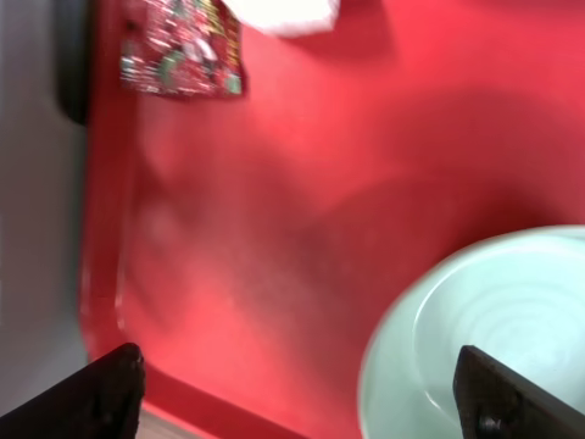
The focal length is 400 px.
Compared with the fingertips, the red wrapper sits off to the side by 1.9 inches to the left.
Straight-line range from the fingertips to the white napkin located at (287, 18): 4.1 inches.
The fingertips would draw level with the red wrapper after a forward move of 4.3 inches.
